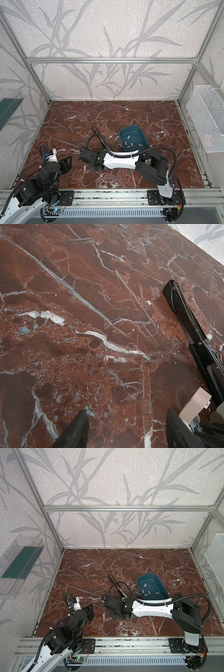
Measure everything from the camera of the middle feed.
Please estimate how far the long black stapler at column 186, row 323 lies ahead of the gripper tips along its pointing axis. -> 0.217 metres
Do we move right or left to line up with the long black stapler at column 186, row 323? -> right
